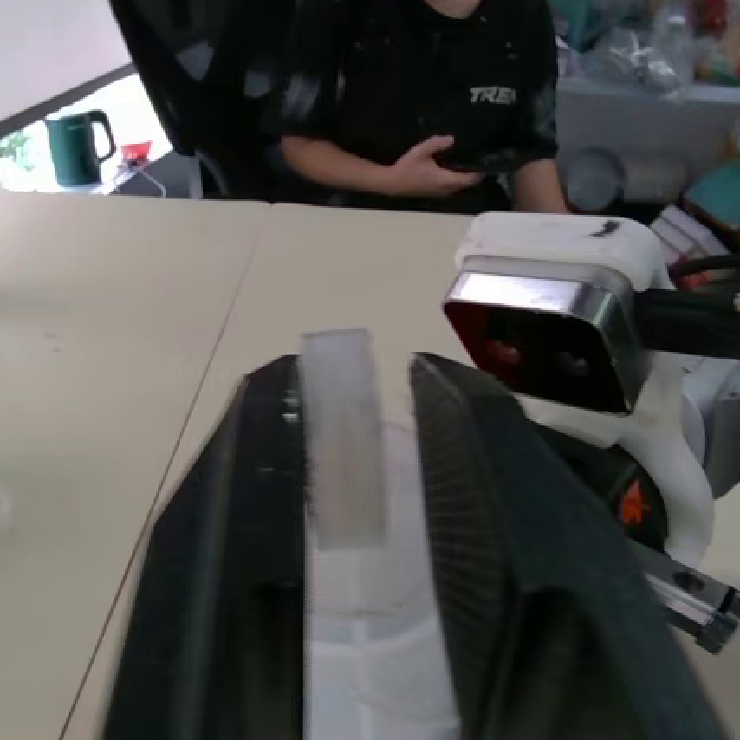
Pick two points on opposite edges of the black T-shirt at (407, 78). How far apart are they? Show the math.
True size ≈ 40.4 cm
Edge pixels: (286, 53), (553, 108)
Size in pixels = √((553 - 286)² + (108 - 53)²) = 273 px
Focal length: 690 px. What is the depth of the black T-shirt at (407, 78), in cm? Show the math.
Depth = focal length · true size / size in pixels = 690 · 40.4 / 273 = 102.1 cm
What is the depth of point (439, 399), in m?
0.089
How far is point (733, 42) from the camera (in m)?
1.394
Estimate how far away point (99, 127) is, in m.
1.610
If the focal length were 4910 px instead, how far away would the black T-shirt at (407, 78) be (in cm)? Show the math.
Depth = focal length · true size / size in pixels = 4910 · 40.4 / 273 = 726.6 cm
